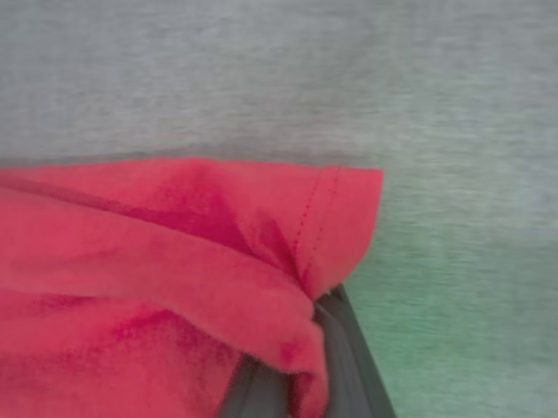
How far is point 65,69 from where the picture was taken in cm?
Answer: Approximately 12.7 cm
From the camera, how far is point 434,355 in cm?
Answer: Approximately 10.4 cm
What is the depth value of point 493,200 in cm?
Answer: Approximately 9.7 cm
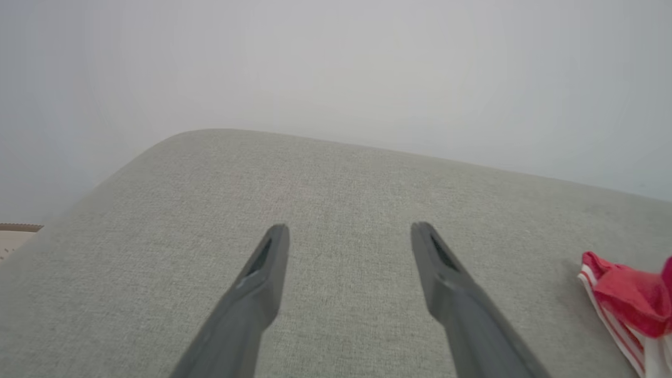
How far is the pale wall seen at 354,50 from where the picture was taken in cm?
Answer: Approximately 52.4 cm
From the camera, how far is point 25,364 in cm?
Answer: Approximately 17.6 cm
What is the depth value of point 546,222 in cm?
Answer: Approximately 31.7 cm
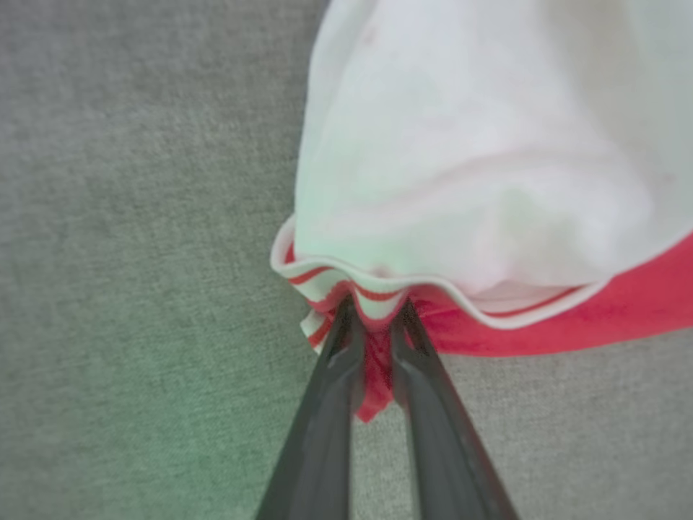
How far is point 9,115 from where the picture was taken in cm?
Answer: Approximately 10.4 cm
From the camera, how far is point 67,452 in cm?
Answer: Approximately 11.8 cm
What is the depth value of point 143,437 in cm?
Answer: Approximately 11.8 cm
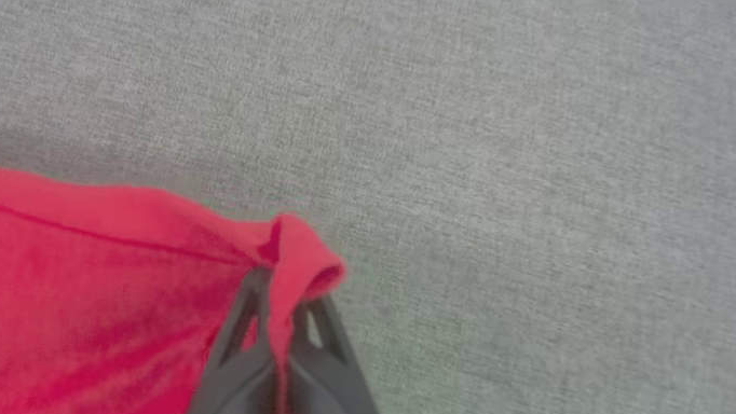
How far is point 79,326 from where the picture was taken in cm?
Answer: Approximately 13.8 cm
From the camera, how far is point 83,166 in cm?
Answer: Approximately 16.0 cm
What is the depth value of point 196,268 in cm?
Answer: Approximately 14.6 cm
